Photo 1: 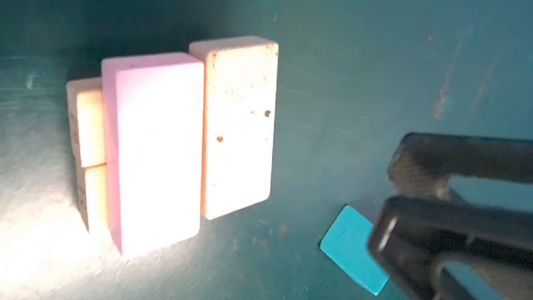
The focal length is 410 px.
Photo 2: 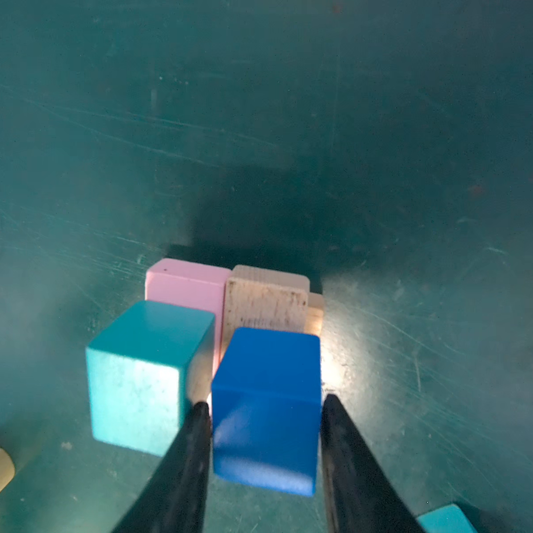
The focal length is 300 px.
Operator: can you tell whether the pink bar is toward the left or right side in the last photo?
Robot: left
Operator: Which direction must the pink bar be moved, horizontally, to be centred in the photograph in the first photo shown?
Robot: right
